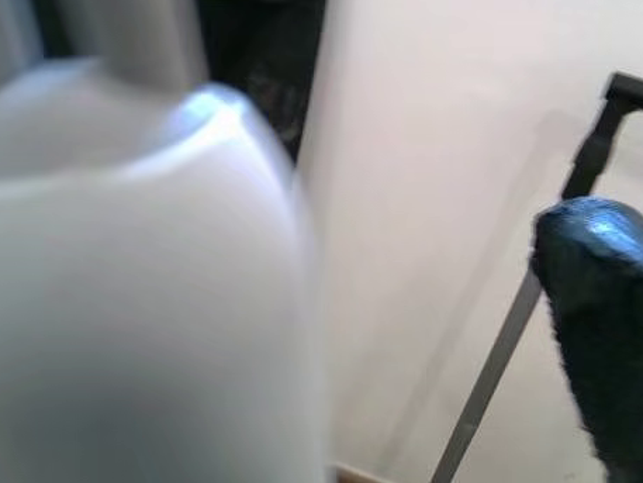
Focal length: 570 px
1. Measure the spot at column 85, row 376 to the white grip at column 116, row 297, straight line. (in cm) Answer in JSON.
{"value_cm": 1.0}
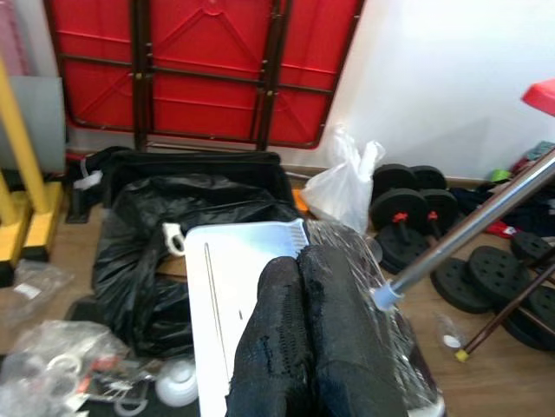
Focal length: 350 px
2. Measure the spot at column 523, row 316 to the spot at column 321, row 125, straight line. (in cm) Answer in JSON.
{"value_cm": 87.4}
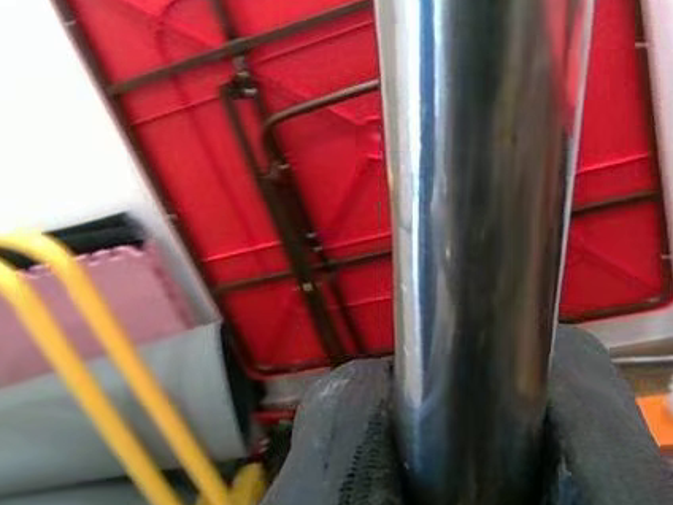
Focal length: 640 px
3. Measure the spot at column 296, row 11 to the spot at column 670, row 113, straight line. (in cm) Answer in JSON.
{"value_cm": 61.8}
